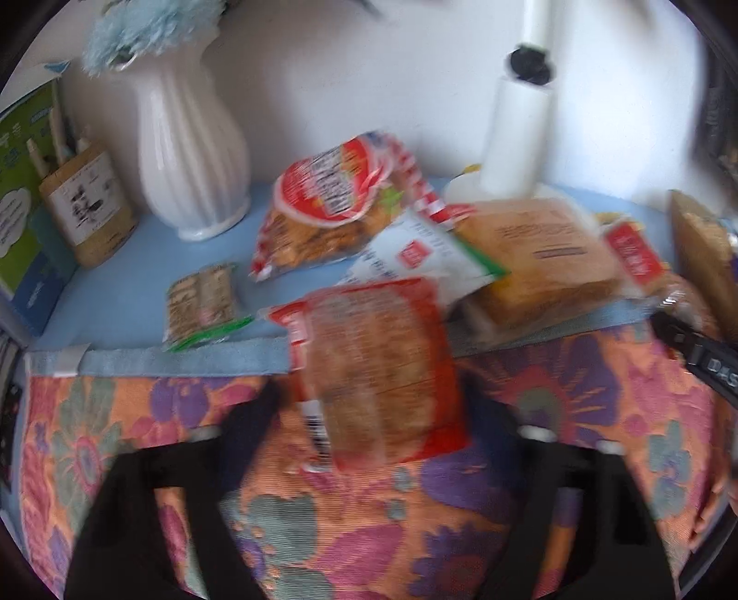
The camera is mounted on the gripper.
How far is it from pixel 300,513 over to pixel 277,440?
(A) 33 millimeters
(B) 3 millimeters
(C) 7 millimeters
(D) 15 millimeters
(A) 33 millimeters
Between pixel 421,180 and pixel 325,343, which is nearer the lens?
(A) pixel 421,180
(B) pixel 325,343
(B) pixel 325,343
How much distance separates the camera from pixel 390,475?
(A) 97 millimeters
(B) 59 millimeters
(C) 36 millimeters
(A) 97 millimeters
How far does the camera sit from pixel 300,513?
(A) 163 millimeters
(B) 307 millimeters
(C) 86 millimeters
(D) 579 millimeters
(C) 86 millimeters
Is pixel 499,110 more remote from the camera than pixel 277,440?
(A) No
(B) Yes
(B) Yes
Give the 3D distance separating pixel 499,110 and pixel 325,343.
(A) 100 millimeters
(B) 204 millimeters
(B) 204 millimeters
